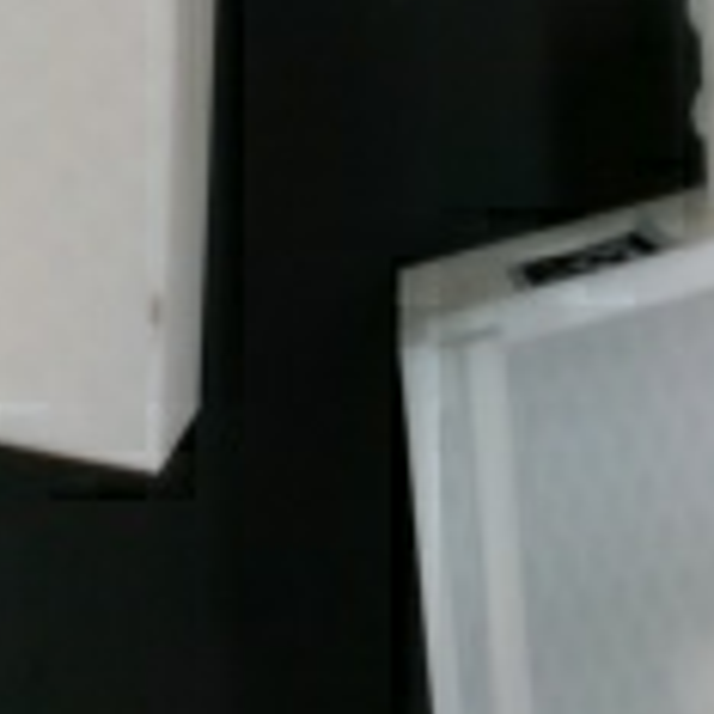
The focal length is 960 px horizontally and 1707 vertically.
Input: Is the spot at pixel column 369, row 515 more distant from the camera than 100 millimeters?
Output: yes
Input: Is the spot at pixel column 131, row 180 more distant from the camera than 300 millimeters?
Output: no
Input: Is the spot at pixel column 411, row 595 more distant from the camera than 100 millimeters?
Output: yes
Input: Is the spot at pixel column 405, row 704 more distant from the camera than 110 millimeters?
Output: yes
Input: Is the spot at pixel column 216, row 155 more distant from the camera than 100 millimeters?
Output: yes
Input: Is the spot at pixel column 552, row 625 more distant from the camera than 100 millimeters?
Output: yes
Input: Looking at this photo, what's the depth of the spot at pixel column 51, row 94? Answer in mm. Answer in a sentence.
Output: I'd say 151 millimeters.
